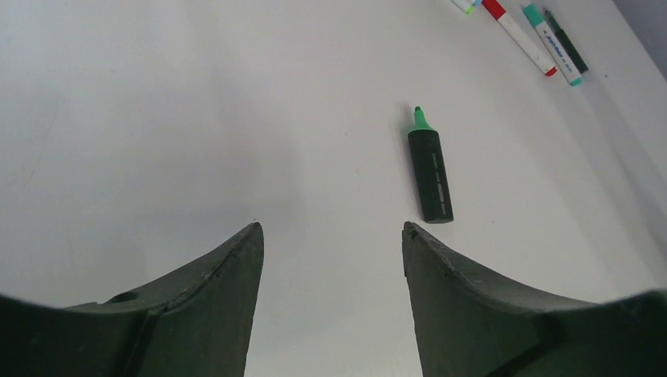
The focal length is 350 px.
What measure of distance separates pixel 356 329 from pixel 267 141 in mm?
134

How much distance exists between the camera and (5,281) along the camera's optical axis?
0.158 m

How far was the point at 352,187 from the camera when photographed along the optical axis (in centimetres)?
24.6

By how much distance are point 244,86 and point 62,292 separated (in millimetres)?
160

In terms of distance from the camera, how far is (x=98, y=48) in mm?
215

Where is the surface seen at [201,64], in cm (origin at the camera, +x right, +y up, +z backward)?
(-9.1, 8.6, -23.8)

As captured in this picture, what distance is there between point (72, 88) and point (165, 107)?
50 mm

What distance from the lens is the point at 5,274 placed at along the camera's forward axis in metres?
0.158

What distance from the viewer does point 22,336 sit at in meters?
0.039

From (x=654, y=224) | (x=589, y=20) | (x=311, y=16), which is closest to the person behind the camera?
(x=311, y=16)

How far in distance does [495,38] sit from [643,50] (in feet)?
1.163

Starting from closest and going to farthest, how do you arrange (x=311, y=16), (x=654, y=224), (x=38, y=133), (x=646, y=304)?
(x=646, y=304) < (x=38, y=133) < (x=311, y=16) < (x=654, y=224)

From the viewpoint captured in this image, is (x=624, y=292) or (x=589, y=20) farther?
(x=589, y=20)

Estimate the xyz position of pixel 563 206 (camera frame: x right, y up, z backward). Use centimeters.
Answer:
(22.0, -1.7, -32.6)

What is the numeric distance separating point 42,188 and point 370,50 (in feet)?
0.840

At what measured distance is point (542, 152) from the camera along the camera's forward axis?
1.137 ft

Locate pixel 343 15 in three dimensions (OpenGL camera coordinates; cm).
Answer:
(0.9, 15.6, -31.1)

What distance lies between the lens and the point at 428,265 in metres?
0.107

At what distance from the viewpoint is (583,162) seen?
1.211 ft

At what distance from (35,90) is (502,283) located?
247 mm

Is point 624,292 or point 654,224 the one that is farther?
point 654,224

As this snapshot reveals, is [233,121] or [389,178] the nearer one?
[233,121]

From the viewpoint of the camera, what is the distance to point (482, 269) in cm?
9.4
